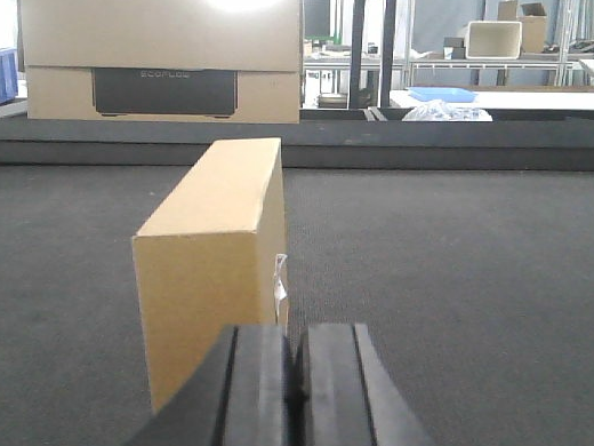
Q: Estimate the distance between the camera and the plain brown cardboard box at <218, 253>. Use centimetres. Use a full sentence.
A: From the viewpoint of this photo, the plain brown cardboard box at <218, 253> is 25 cm away.
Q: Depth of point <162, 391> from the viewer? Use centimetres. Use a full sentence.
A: Point <162, 391> sits 29 cm from the camera.
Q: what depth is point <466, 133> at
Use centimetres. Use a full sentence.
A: Seen from the camera, point <466, 133> lies at a depth of 100 cm.
